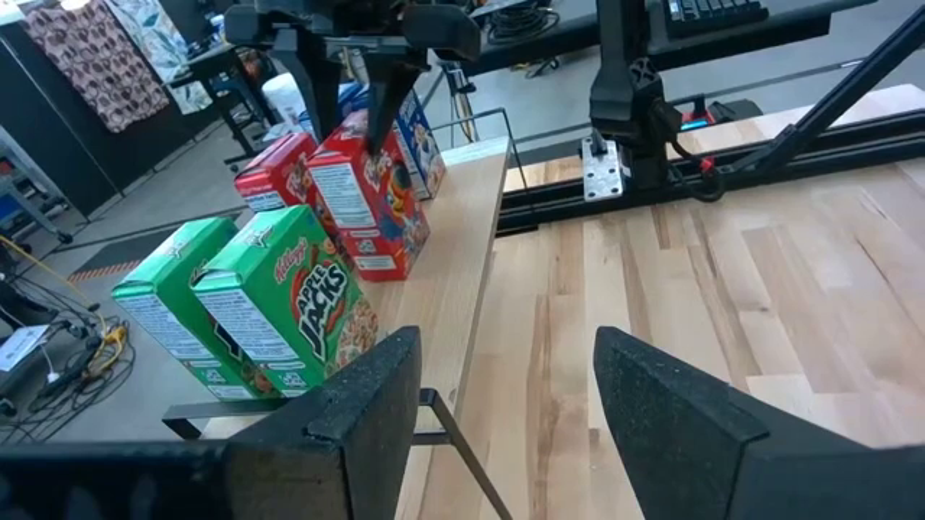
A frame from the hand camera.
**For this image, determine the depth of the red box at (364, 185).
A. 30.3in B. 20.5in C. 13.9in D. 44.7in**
C. 13.9in

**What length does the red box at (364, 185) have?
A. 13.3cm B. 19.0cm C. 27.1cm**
A. 13.3cm

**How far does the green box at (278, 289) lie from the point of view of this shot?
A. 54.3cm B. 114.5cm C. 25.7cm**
C. 25.7cm

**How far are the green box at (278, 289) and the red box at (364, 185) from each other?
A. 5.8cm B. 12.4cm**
B. 12.4cm

